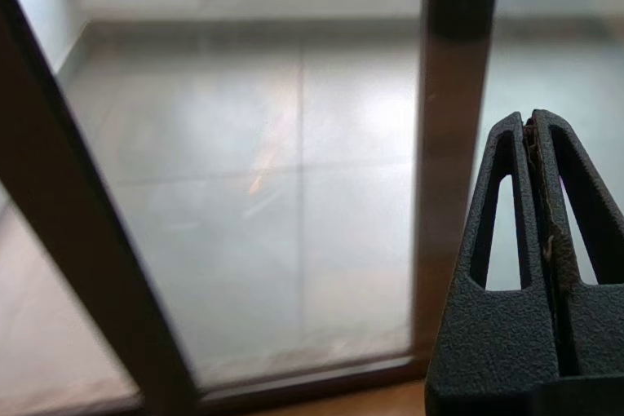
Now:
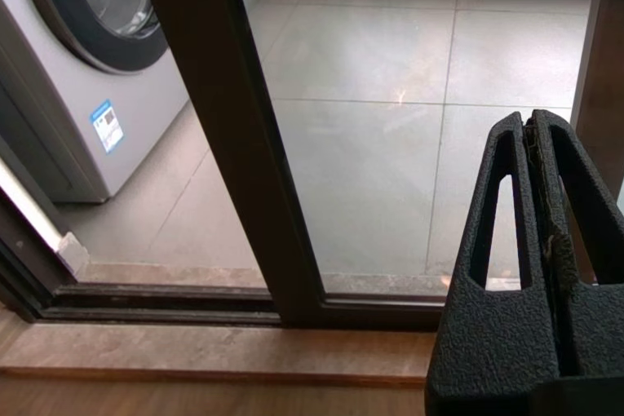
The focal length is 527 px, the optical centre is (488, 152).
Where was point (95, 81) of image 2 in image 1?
out of view
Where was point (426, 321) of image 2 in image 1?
[311, 393]
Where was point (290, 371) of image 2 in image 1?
out of view
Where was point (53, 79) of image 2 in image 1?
out of view
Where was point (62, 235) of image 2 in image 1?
out of view
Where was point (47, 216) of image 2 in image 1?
out of view
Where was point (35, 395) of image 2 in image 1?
out of view
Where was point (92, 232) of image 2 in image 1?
out of view
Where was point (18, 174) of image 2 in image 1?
out of view
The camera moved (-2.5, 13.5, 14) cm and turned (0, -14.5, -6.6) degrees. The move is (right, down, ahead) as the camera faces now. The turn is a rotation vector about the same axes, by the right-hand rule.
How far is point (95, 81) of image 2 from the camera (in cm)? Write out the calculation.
In image 1: out of view, so can't triangulate
Depth by eye ≈ 101.1 cm
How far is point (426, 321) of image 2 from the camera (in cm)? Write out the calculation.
In image 1: (311, 393)
Lens distortion: small
Corrected for the turn = (311, 393) rotated by (0, 14.5, 6.6) degrees = (426, 366)
Disparity in y = 366 − 321 = 45 px
Pixels from centre = 366 − 152 = 214 px
Depth = (focal length × move down − pixels from centre × move ahead) ÷ disparity = (527 × 13.5 − 214 × 14) ÷ 45 = (7114.5 − 2996) ÷ 45 = 4118.5 ÷ 45 = 91.5 cm
